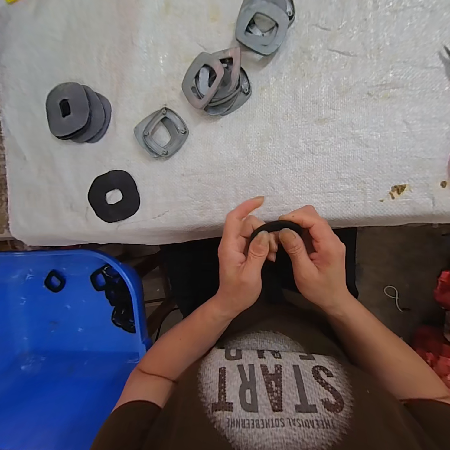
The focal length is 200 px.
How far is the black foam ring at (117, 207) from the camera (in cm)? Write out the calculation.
Edge pixels: (114, 170), (114, 222)
Actual span ≈ 8.3 cm
Apparent span = 222 - 170 = 52 px
Depth = focal length * actual span / apparent span = 200 * 8.3 / 52 = 31.9 cm
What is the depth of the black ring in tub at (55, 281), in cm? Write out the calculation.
Edge pixels: (60, 272), (49, 291)
Actual span ≈ 6.7 cm
Apparent span = sqrt((60 - 49)^2 + (291 - 272)^2) = 22 px
Depth = focal length * actual span / apparent span = 200 * 6.7 / 22 = 60.9 cm
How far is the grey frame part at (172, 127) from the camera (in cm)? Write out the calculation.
Edge pixels: (146, 150), (180, 116)
Actual span ≈ 7.1 cm
Apparent span = sqrt((180 - 146)^2 + (150 - 116)^2) = 48 px
Depth = focal length * actual span / apparent span = 200 * 7.1 / 48 = 29.6 cm
